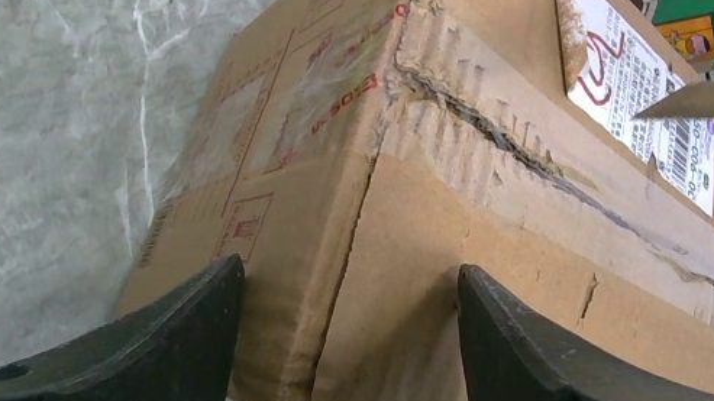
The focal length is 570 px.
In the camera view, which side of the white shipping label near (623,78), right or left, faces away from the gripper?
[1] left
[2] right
[2]
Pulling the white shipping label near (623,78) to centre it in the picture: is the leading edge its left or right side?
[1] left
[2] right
[1]
